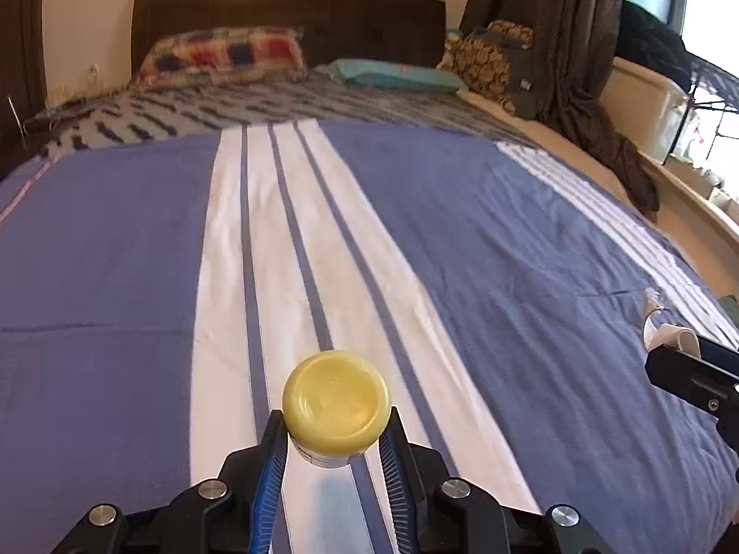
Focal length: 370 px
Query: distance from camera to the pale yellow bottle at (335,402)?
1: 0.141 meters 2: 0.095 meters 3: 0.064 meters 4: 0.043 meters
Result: 2
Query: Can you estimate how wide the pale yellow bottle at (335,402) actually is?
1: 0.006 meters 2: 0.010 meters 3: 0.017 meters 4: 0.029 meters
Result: 4
